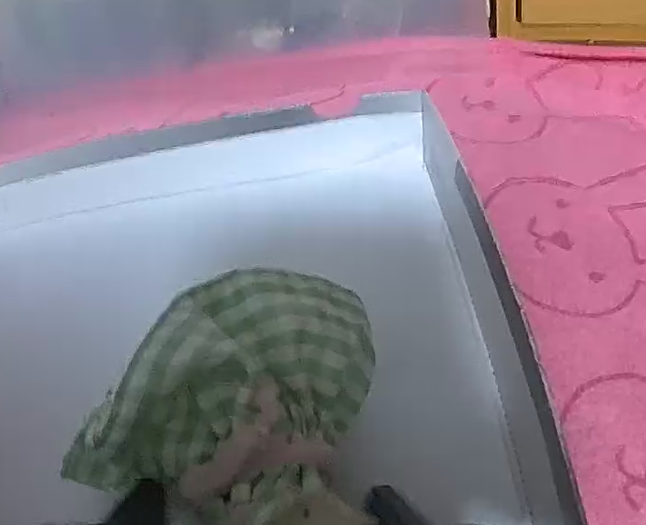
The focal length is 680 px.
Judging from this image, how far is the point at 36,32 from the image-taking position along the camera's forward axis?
1.112 feet

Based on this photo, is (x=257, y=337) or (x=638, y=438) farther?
(x=638, y=438)

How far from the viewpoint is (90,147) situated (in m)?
0.283

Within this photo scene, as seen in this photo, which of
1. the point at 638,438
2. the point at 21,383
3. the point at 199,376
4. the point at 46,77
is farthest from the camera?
the point at 46,77

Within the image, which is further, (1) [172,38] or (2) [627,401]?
(1) [172,38]

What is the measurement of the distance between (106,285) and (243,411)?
0.137 meters

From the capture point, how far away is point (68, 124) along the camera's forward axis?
1.167ft

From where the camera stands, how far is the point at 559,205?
0.262 m

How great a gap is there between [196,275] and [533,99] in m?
0.190

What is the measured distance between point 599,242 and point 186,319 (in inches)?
6.82

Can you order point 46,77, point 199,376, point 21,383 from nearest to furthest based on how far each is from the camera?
point 199,376, point 21,383, point 46,77

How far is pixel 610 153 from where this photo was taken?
0.929 feet

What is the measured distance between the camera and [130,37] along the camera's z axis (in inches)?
13.88

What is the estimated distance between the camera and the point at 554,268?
0.777 feet

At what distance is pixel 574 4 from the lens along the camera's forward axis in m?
0.363

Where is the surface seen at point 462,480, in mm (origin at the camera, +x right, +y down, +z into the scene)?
(39, 59, 176)

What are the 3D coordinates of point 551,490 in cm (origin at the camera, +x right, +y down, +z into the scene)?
(5.5, 5.3, 14.8)

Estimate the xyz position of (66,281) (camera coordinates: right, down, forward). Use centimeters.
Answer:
(-10.0, 0.6, 25.3)

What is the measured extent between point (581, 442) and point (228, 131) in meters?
0.184

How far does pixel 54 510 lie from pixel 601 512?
0.518 ft

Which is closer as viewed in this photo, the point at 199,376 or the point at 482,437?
the point at 199,376

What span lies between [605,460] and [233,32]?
28.9 cm

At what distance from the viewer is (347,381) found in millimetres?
148
